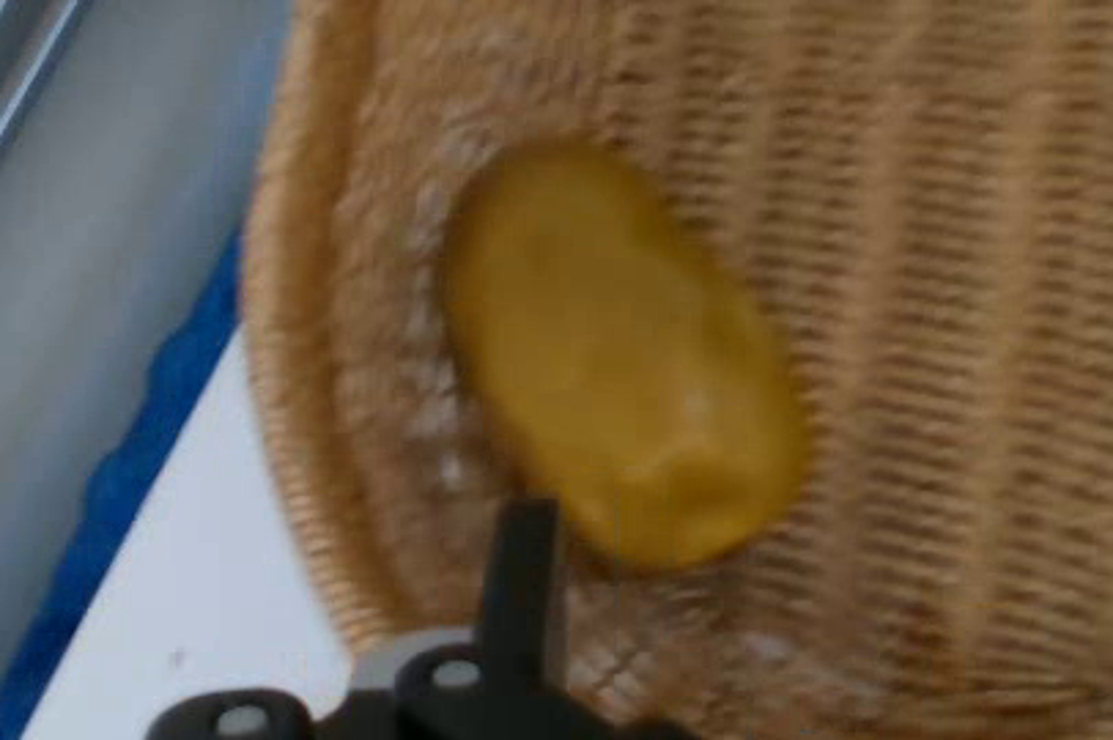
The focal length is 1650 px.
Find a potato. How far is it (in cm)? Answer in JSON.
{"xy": [620, 346], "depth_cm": 31.8}
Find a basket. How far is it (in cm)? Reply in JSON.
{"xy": [1051, 91], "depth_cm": 37.0}
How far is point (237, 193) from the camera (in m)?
0.668
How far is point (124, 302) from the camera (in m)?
0.629
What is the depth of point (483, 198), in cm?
33.7
